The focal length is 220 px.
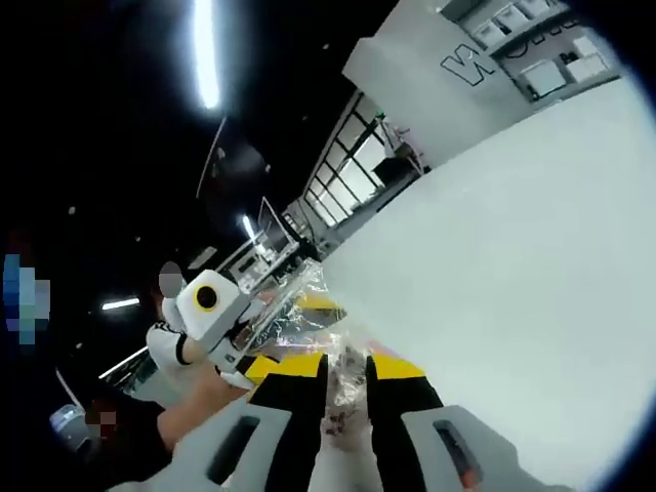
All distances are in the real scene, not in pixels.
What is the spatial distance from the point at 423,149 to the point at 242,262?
15.988ft

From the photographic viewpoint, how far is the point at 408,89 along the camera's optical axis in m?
2.014

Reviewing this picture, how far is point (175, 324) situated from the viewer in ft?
0.593

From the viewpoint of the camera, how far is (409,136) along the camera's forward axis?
2.413 meters

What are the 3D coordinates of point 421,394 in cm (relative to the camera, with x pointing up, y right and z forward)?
(-5.3, 3.1, 6.5)

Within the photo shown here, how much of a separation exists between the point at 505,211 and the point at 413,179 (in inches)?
111.58

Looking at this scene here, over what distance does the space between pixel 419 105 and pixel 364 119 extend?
1562 millimetres

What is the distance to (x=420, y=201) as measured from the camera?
2.031 ft

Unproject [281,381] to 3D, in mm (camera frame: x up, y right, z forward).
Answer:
(-51, -24, 74)

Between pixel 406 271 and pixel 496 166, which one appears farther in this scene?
pixel 496 166

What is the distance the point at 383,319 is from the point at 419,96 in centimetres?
285.1

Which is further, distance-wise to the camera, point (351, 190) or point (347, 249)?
point (351, 190)

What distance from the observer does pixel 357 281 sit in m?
0.393

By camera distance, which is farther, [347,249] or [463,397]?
[347,249]

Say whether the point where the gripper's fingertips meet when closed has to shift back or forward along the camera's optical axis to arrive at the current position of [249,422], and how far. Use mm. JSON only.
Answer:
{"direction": "back", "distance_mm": 79}

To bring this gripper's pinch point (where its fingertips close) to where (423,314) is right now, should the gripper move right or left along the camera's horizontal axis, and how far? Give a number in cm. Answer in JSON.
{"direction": "right", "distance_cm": 6.1}

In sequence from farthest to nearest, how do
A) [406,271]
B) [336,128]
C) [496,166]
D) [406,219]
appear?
[336,128]
[406,219]
[496,166]
[406,271]

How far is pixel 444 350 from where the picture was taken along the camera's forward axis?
4.81 inches

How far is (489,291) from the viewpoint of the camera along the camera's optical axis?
13.2 centimetres

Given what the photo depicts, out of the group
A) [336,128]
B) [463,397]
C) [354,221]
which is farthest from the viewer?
[336,128]

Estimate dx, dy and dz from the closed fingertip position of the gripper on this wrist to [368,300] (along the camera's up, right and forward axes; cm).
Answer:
(-0.6, 2.6, 15.7)

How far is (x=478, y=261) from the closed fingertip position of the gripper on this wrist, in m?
0.136

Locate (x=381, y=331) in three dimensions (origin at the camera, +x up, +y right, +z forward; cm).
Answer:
(-7.4, 4.0, 19.8)

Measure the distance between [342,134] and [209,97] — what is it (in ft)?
9.662

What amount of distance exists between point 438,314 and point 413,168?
3.011 meters

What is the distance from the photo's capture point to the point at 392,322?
19.9cm

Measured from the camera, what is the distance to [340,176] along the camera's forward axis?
15.734ft
